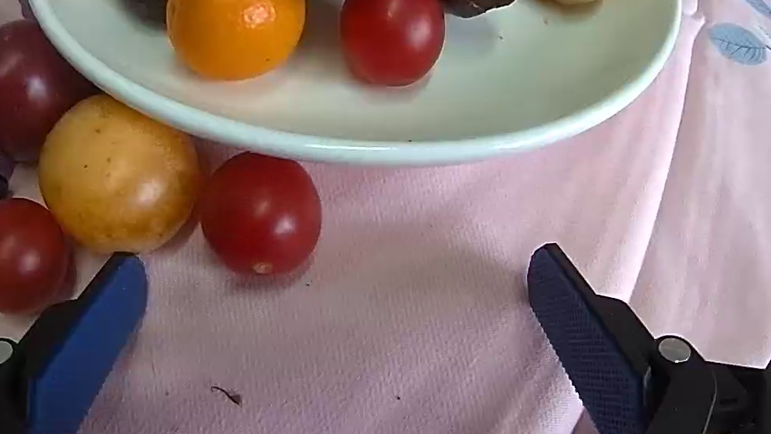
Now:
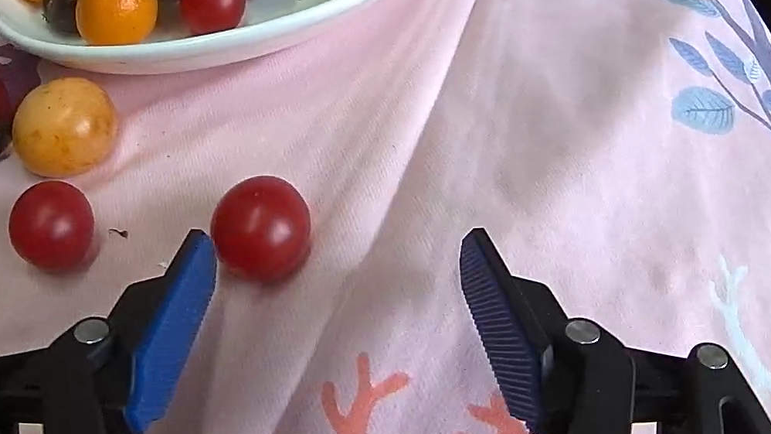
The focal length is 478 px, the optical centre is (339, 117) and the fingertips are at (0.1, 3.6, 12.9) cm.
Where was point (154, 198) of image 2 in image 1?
[282, 357]
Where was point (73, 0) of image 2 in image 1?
out of view
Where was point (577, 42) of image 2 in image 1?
out of view
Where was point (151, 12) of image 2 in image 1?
[294, 31]
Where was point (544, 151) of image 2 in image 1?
[745, 336]
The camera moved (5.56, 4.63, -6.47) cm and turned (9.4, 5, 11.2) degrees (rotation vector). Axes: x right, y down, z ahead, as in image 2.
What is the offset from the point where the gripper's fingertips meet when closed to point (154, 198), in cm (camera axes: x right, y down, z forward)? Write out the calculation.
Same point in image 1: (282, 357)
Lens distortion: significant, but it mostly cancels in the depth
Corrected for the turn = (282, 357) rotated by (-9.4, -5, -11.2) degrees = (293, 480)
Parallax in y = 480 - 198 = 282 px
Pixels from centre = 480 - 117 = 363 px
Depth = (focal length * move down - pixels from centre * move ahead) / parallax = (478 * 4.63 - 363 * (-6.47)) / 282 = (2213.14 - (-2348.61)) / 282 = 4561.75 / 282 = 16.2 cm
Right of the camera: about -6.7 cm
Down from the camera: about 2.9 cm
From the fingertips = (right, down, depth) - fingertips = (-6.7, 2.9, 16.2) - (0.1, 3.6, 12.9) = (-6.8, -0.7, 3.3) cm
Is that point where the fingertips would close? no
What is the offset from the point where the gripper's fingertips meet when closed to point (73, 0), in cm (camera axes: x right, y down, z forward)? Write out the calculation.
Same point in image 1: out of view, so can't triangulate
Depth by eye: about 19.5 cm
Right of the camera: about -12.6 cm
Down from the camera: about -5.5 cm
From the fingertips = (right, down, depth) - fingertips = (-12.6, -5.5, 19.5) - (0.1, 3.6, 12.9) = (-12.7, -9.1, 6.6) cm
Is that point where the fingertips would close? no
